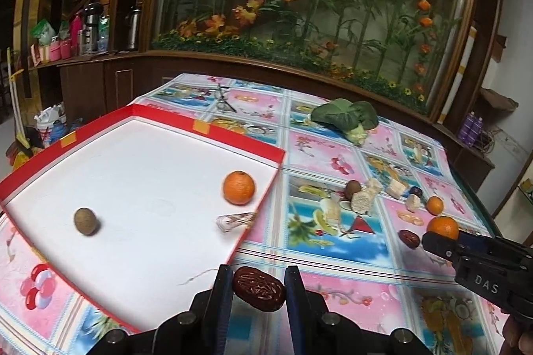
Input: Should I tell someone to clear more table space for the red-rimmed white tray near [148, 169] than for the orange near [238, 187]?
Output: yes
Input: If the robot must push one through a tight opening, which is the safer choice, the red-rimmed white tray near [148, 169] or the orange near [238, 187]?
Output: the orange
